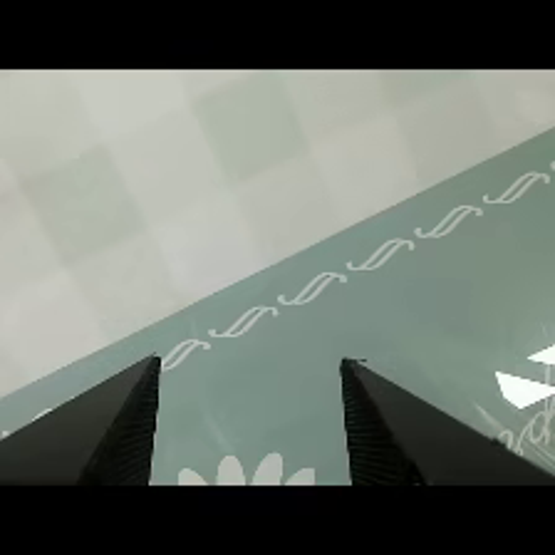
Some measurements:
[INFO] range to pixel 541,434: 30.7 centimeters.
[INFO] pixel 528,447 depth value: 30.8 centimeters.
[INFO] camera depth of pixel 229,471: 29.1 centimeters.
